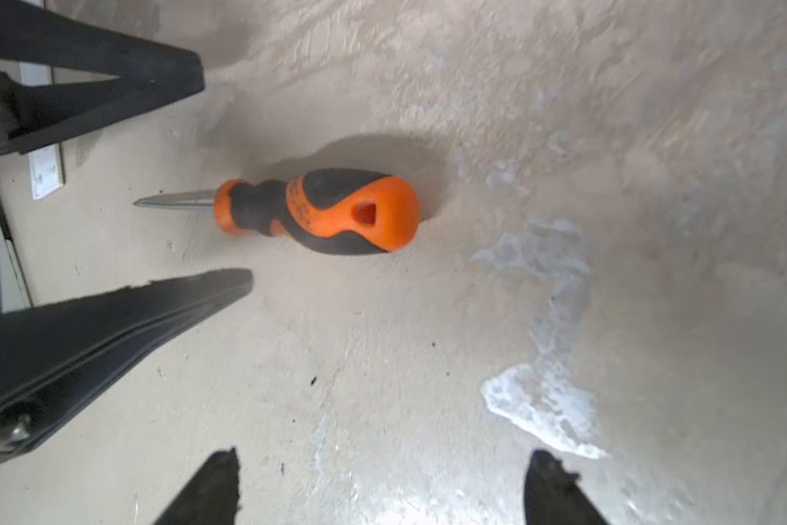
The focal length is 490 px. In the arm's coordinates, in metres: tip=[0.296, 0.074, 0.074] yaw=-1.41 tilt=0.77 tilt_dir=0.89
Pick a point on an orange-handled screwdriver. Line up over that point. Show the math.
Orange-handled screwdriver: at (351, 212)
Going straight down, the gripper lands at: (483, 402)
Gap right in the image ≈ -0.028 m
Gap up in the image ≈ 0.052 m
Image right, in the arm's axes = (cos(yaw), sin(yaw)) = (cos(-1.41), sin(-1.41)) = (0.160, -0.987)
Image up, in the arm's axes = (-sin(yaw), cos(yaw)) = (0.987, 0.160)
Move = gap right · image right + gap up · image up = -0.028 · (0.160, -0.987) + 0.052 · (0.987, 0.160) = (0.047, 0.036) m
Target = tip + move = (0.296, 0.074) + (0.047, 0.036) = (0.343, 0.110) m
Distance to move = √(0.047² + 0.036²) = 0.059 m
Already lined up (within 0.02 m)? 0.059 ≥ 0.02, so no
